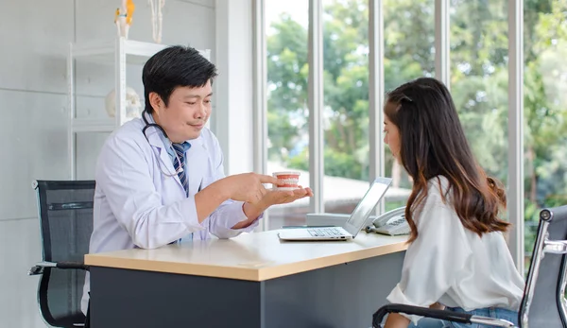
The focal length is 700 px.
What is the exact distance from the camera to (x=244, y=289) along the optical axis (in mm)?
1665

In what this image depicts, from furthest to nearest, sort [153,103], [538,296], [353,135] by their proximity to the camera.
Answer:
[353,135] → [153,103] → [538,296]

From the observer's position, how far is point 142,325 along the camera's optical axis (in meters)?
1.87

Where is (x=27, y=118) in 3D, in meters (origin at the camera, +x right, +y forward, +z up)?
(-1.26, 3.45, 0.22)

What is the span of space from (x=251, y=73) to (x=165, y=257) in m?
2.87

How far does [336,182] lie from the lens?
4109 mm

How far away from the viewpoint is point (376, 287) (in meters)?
2.28

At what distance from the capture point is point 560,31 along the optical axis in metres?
3.18

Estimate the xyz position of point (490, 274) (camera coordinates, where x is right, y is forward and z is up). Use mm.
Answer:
(525, 1767, -280)

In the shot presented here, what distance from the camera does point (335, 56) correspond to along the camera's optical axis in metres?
4.11

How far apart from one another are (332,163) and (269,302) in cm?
251

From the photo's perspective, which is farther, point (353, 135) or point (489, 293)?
point (353, 135)

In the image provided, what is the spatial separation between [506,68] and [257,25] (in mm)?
1778

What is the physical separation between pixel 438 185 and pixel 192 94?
91cm

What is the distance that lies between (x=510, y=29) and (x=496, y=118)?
1.40 feet

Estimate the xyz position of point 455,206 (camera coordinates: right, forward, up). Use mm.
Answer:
(435, 1763, -107)

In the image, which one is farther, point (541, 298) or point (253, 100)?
point (253, 100)

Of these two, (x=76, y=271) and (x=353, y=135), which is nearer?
(x=76, y=271)

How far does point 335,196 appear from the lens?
415 centimetres

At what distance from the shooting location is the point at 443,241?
68.7 inches

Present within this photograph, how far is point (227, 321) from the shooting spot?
171cm

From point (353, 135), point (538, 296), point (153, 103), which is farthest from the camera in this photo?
point (353, 135)

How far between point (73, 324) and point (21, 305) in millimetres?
930
